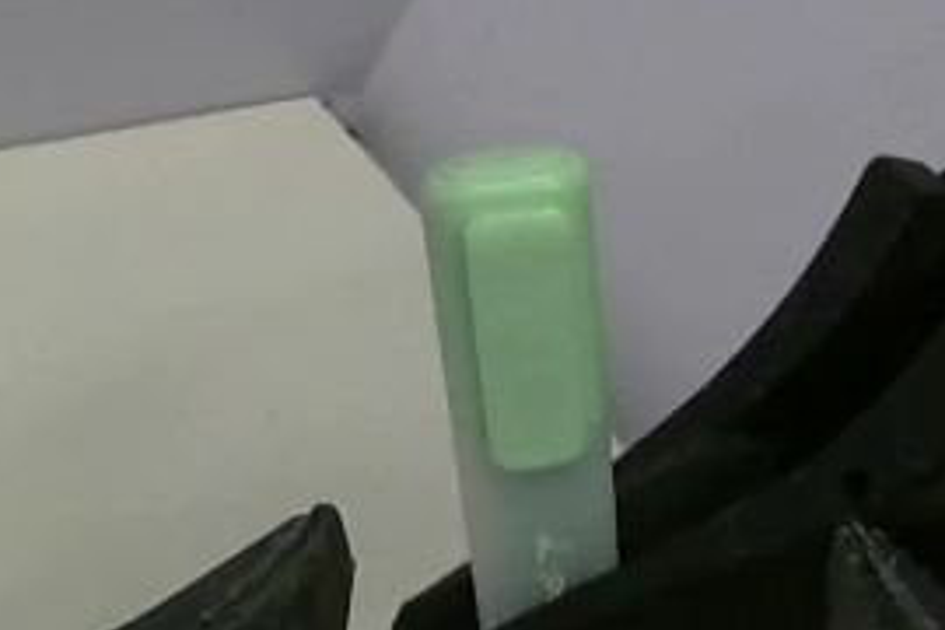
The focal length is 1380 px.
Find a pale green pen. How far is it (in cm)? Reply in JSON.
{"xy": [509, 208], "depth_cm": 18.2}
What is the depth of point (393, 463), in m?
0.76
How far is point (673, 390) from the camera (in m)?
0.91
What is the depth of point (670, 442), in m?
0.24
